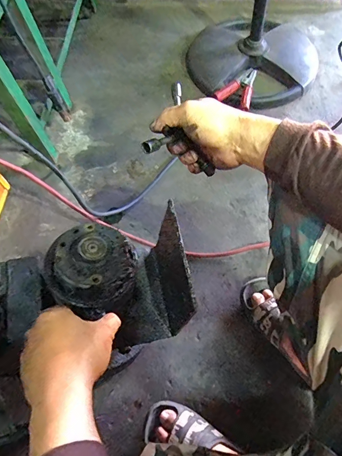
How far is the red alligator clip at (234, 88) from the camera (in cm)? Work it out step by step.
Edges: (254, 69), (241, 109)
True span ≈ 12.5 cm
Apparent span = √((254 − 241)² + (109 − 69)²) = 42 px
Focal length ≈ 340 px
Distance from the camera = focal length × true span / apparent span = 340 × 12.5 / 42 = 101.2 cm
